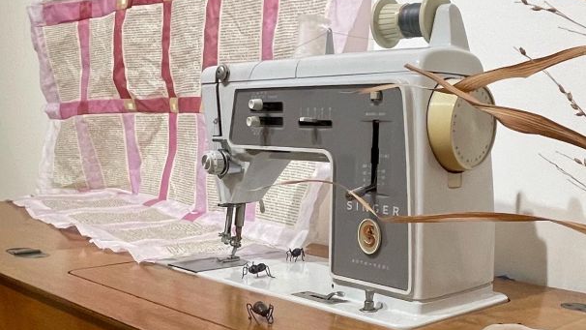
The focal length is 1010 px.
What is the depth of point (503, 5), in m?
1.204
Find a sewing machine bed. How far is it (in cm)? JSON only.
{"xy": [330, 293], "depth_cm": 106.7}
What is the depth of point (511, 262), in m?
1.220
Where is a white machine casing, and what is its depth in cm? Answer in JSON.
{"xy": [430, 184], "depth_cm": 98.9}
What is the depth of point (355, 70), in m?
1.023
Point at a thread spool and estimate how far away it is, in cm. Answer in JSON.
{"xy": [405, 18], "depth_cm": 103.6}
